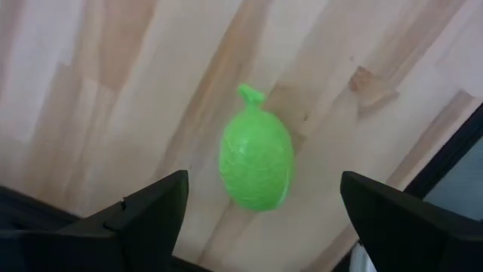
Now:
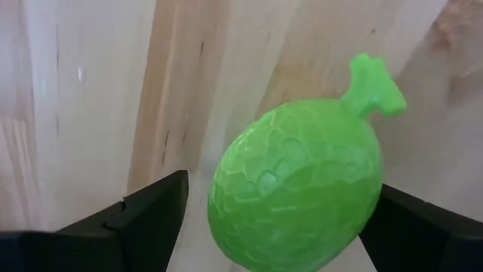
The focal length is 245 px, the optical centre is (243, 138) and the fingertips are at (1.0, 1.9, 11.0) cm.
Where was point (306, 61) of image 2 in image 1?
[291, 85]
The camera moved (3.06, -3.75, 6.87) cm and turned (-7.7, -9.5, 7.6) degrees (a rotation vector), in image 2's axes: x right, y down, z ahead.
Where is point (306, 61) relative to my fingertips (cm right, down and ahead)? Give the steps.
Same point in image 1: (291, 85)
Lens distortion: small
With the camera's turn undone = (291, 85) rotated by (7.7, 9.5, -7.6) degrees = (327, 36)
Parallax in y = 36 - 61 = -25 px
Pixels from centre = 36 - 138 = -102 px
Depth = (focal length * move down - pixels from centre * move ahead) / parallax = (245 * (-3.75) - (-102) * 6.87) / (-25) = (-918.75 - (-700.74)) / (-25) = -218.01 / (-25) = 8.7 cm
Right of the camera = (x - centre x) * depth / focal length = (306 - 243) * 8.7 / 245 = 2.2 cm
Down from the camera = (y - centre y) * depth / focal length = (61 - 138) * 8.7 / 245 = -2.7 cm
From the fingertips = (right, down, depth) - fingertips = (2.2, -2.7, 8.7) - (1.0, 1.9, 11.0) = (1.2, -4.6, -2.3) cm
Between the fingers? no
